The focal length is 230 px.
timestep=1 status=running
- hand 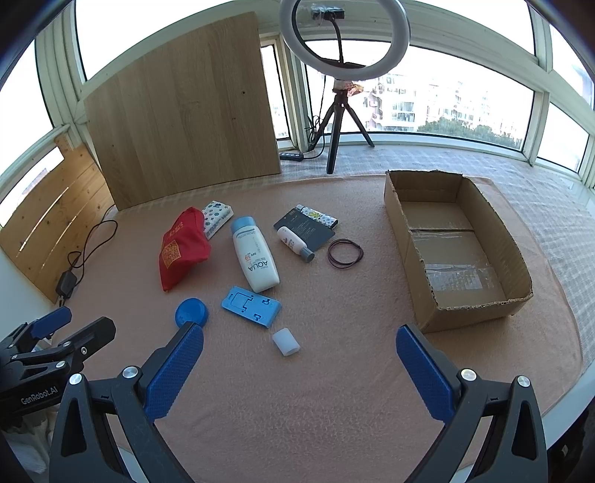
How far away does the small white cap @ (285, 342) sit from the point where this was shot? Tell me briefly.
Looks like 0.246 meters.
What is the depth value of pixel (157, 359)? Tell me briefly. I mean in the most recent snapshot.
0.071 meters.
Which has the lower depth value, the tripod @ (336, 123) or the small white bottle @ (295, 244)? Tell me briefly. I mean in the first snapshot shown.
The small white bottle is nearer.
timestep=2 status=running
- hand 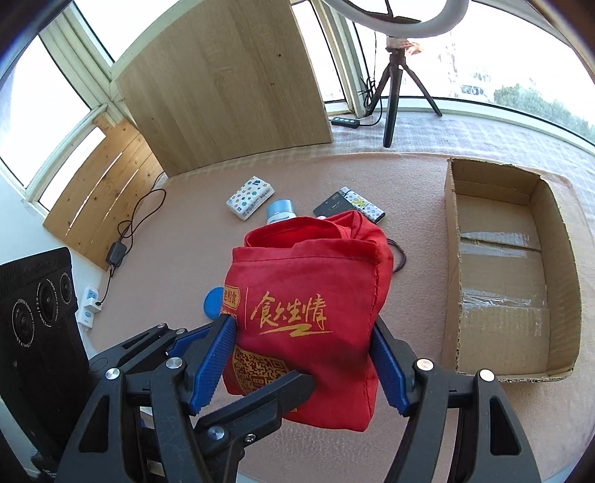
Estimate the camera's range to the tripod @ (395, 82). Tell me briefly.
The tripod @ (395, 82) sits about 0.286 meters away.
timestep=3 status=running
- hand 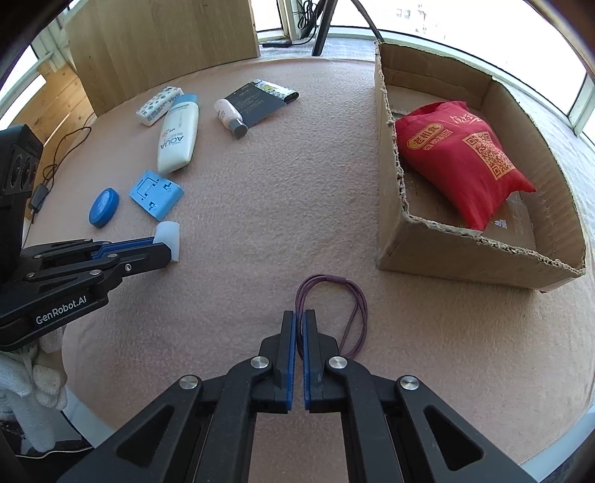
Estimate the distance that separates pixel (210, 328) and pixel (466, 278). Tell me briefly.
I get 0.171 meters.
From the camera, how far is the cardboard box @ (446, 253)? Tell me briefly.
0.095 meters or so.
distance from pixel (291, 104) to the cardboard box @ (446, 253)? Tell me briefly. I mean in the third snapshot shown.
0.223 meters
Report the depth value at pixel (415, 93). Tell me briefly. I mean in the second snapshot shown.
Maybe 0.384 meters.
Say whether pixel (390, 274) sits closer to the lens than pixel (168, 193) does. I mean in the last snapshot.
Yep.
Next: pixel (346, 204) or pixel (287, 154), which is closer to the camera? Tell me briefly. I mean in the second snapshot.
Pixel (346, 204) sits closer.
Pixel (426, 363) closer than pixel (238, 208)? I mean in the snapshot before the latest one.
Yep.
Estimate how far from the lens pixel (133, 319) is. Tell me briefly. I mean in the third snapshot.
About 0.148 meters.
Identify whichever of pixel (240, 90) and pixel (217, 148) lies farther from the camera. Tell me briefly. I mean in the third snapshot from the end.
Pixel (217, 148) is further away.
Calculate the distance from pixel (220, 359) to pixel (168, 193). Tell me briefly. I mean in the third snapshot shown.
It comes to 0.148 meters.
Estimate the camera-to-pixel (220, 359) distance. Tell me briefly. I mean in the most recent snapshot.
0.132 meters or so.
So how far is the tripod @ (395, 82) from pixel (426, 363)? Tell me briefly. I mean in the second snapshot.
It's about 0.426 meters.
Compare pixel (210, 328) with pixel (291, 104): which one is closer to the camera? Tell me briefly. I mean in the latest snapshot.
Pretty sure it's pixel (210, 328).
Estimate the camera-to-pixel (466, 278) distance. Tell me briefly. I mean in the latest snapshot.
The camera is 0.118 meters from pixel (466, 278).
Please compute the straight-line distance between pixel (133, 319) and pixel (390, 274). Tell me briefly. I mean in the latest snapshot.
I get 0.198 meters.
